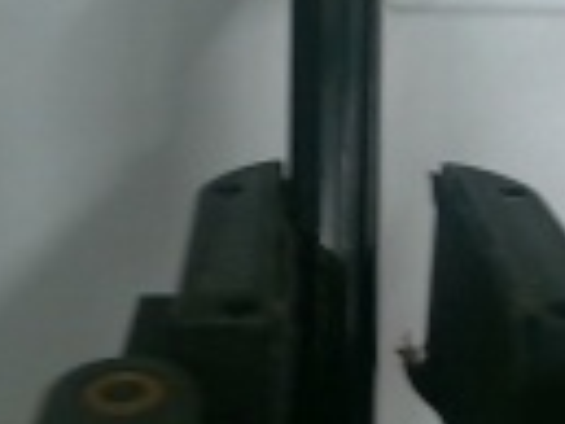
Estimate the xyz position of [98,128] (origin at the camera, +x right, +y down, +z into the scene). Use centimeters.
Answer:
(-2.6, -1.2, 13.5)

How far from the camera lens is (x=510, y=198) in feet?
0.317

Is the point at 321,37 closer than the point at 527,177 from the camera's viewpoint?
Yes

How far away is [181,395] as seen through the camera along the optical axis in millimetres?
72

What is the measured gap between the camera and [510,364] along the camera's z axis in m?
0.077

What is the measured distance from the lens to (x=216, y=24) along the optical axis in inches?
5.37

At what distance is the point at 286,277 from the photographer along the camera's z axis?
8.5 centimetres

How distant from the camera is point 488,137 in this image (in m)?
0.138

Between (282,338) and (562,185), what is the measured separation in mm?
75

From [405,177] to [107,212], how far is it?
43 millimetres

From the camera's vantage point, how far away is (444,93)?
0.450 ft

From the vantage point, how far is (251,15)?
13.7cm

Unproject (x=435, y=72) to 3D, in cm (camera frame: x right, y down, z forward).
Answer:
(2.2, -2.0, 13.7)

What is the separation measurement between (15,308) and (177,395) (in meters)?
0.070

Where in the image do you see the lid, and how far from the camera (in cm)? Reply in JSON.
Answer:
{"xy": [2, 19], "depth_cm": 13.5}

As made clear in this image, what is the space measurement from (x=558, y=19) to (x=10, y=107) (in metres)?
0.080
